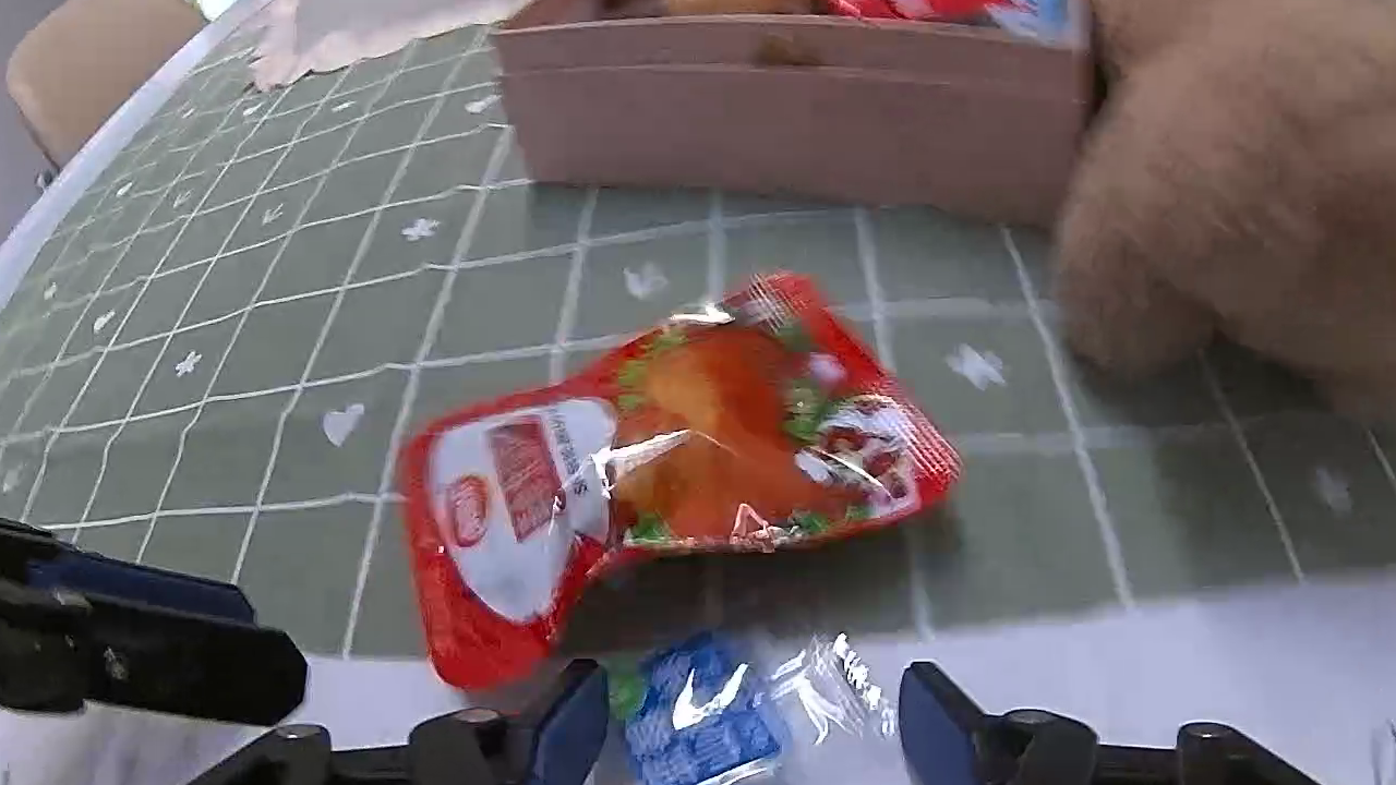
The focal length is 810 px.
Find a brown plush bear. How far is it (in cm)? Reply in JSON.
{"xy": [1300, 176], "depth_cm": 11.4}
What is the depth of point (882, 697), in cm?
16.5
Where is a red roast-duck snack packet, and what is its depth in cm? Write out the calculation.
Location: (743, 426)
Edges: (414, 568), (889, 375)
Size in pixels = sqrt((889 - 414)**2 + (568 - 375)**2) = 513 px
True size ~ 11.7 cm
Depth = focal length * true size / size in pixels = 810 * 11.7 / 513 = 18.5 cm
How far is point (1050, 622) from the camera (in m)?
0.170
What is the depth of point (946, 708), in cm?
11.1
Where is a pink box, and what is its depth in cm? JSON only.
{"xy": [822, 107], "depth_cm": 23.4}
